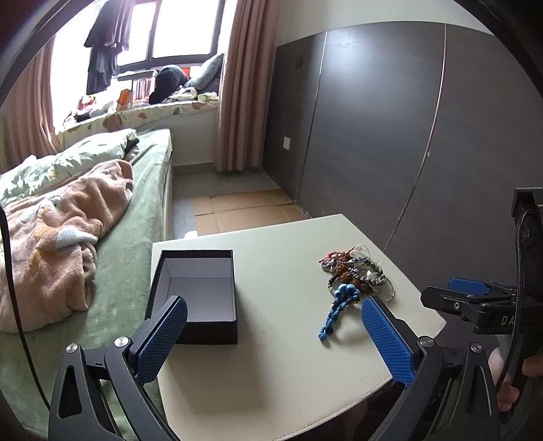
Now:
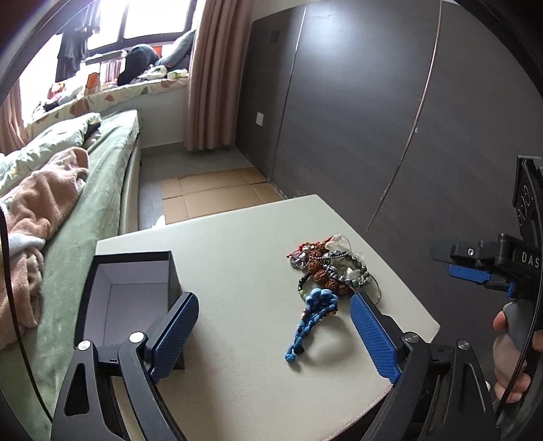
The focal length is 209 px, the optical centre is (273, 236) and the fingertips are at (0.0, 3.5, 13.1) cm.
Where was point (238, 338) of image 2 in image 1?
[280, 320]
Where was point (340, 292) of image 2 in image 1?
[361, 289]
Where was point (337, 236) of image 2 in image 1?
[359, 246]
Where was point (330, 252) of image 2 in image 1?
[354, 258]
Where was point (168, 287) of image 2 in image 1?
[231, 281]
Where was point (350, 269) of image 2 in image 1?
[369, 271]
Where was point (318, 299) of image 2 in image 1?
[344, 292]
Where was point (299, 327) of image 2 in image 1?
[329, 314]
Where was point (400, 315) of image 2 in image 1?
[411, 311]
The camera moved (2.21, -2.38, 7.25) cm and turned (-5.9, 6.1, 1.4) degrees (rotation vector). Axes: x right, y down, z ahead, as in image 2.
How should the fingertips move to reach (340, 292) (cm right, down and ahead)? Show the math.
Same point in image 1: (361, 289)
Lens distortion: too large to triangulate
Depth by eye ≈ 25.2 cm
Right of the camera ≈ 8.6 cm
Down from the camera ≈ 7.2 cm
From the fingertips = (right, down, depth) - fingertips = (8.6, 7.2, 25.2) - (0.0, 3.5, 13.1) = (8.6, 3.7, 12.1) cm
If I closed now, would that point be between the fingertips? no
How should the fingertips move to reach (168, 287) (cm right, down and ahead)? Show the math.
Same point in image 1: (231, 281)
Lens distortion: too large to triangulate
Depth by eye ≈ 17.1 cm
Right of the camera ≈ -9.6 cm
Down from the camera ≈ 4.8 cm
From the fingertips = (right, down, depth) - fingertips = (-9.6, 4.8, 17.1) - (0.0, 3.5, 13.1) = (-9.6, 1.3, 4.0) cm
If I closed now, would that point be between the fingertips? no
